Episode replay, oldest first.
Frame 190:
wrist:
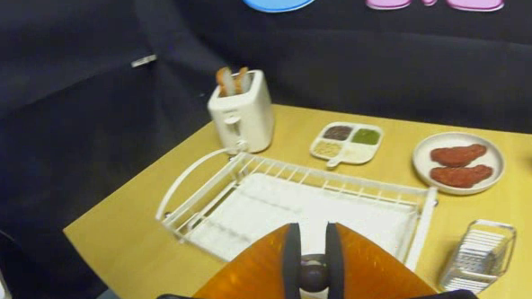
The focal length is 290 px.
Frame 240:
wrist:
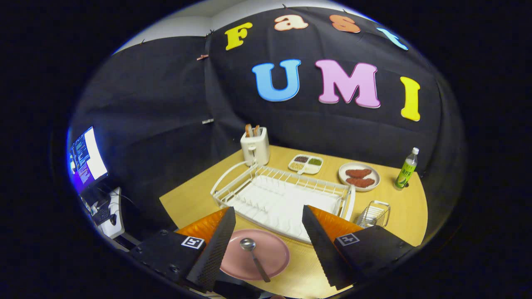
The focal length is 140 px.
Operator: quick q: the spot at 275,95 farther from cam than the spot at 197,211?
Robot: Yes.
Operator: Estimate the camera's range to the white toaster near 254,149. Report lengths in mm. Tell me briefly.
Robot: The white toaster near 254,149 sits about 626 mm away.
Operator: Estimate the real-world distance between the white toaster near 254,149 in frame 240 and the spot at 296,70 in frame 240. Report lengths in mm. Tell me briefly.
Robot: ~569 mm
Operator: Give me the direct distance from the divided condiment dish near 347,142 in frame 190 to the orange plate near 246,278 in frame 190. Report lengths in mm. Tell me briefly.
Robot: The distance is about 629 mm.
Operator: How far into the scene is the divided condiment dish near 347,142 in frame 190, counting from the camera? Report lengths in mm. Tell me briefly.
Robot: I'd say 690 mm.
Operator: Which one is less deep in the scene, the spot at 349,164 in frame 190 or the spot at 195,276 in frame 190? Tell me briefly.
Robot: Looks like the spot at 195,276 in frame 190.
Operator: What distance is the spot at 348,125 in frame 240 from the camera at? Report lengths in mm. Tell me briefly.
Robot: 661 mm, roughly.
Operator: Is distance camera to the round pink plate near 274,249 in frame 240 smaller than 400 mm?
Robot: Yes.
